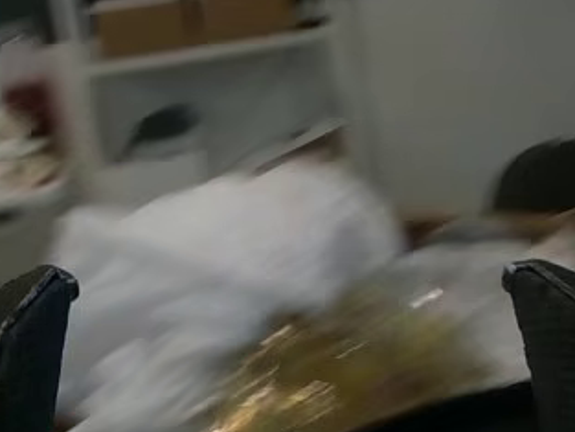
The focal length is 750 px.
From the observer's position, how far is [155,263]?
0.319 metres

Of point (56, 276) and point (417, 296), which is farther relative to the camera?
point (417, 296)

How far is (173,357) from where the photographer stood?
0.958 feet

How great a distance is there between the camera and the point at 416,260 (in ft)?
1.099

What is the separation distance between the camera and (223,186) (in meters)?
0.339

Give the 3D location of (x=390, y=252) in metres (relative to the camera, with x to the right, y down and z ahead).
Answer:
(0.042, 0.015, 0.322)

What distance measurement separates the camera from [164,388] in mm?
288

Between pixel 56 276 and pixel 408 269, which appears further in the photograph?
pixel 408 269

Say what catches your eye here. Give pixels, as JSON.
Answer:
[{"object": "shelf", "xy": [208, 48]}]

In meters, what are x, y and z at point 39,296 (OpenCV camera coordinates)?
(-0.031, 0.010, 0.091)

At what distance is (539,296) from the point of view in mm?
107

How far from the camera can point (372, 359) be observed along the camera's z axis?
281mm

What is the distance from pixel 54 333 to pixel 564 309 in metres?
0.066

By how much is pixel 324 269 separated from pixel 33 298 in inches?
8.40

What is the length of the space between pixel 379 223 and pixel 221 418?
107 millimetres

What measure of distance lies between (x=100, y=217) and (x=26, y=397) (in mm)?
283

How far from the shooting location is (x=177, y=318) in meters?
0.298
